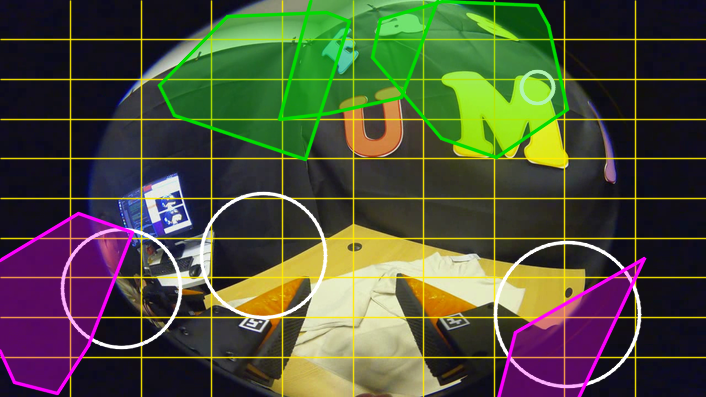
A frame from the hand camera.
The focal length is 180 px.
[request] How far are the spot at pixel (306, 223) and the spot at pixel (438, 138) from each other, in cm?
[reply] 85.1
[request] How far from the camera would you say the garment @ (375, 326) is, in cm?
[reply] 29.9
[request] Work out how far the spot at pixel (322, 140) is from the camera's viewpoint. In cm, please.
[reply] 83.9
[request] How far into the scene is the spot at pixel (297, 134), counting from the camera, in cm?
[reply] 90.0
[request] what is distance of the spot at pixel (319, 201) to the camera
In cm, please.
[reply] 101.8
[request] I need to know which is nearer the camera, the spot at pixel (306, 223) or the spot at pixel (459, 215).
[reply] spot at pixel (459, 215)
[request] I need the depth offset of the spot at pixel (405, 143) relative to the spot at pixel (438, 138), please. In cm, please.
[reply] 8.1
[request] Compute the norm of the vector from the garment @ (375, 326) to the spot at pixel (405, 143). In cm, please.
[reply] 60.3
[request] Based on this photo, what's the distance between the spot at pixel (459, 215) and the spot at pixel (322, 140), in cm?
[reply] 73.0
